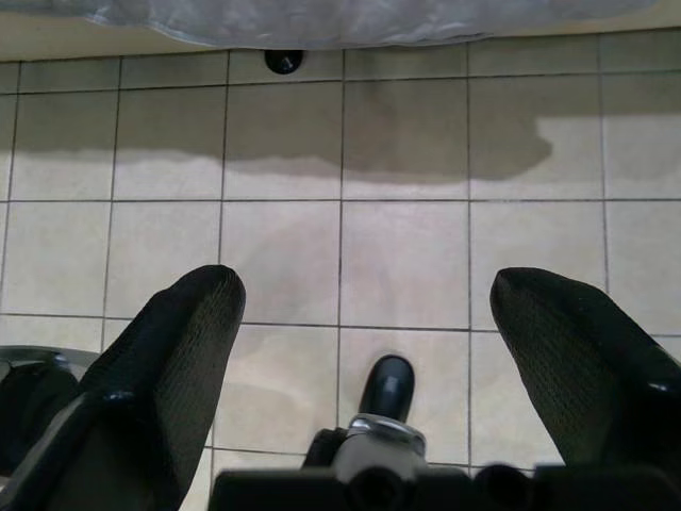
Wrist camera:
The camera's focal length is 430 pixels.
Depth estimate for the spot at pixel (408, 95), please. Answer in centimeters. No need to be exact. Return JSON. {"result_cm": 65}
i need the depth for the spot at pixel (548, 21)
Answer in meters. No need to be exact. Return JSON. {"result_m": 0.37}
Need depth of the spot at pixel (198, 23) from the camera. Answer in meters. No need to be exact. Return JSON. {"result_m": 0.40}
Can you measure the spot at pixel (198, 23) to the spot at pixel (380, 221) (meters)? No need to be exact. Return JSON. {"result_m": 0.36}
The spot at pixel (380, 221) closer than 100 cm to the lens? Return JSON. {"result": true}
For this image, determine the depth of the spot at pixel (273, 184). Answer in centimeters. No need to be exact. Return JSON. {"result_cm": 67}
